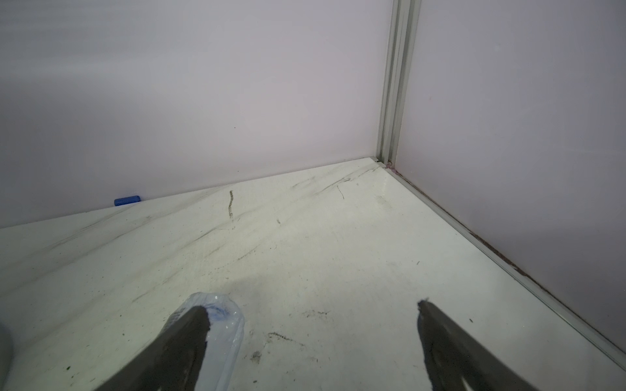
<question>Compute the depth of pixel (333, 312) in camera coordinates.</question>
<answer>8.0in</answer>
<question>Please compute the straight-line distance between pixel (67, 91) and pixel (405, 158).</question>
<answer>21.6in</answer>
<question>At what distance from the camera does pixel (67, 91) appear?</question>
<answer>11.9in</answer>
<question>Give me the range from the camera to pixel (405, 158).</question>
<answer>17.5in</answer>
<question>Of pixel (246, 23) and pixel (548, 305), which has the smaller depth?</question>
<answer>pixel (548, 305)</answer>
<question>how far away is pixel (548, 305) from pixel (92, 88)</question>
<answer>22.9in</answer>
